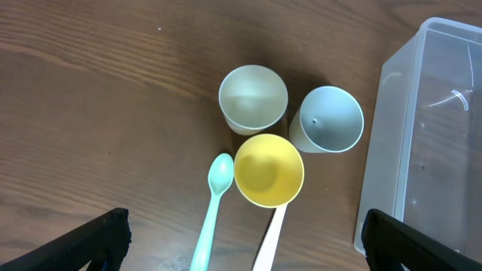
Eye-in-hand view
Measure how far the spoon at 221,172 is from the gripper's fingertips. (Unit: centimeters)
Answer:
~23.4 cm.
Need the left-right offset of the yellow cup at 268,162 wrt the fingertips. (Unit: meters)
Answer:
0.036 m right.
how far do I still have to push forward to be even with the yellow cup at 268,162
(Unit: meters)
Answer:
~0.215 m.
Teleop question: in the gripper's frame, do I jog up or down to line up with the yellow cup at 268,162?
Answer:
Down.
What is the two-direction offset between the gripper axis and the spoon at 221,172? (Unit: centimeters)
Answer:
2.7 cm left, 11.5 cm down.
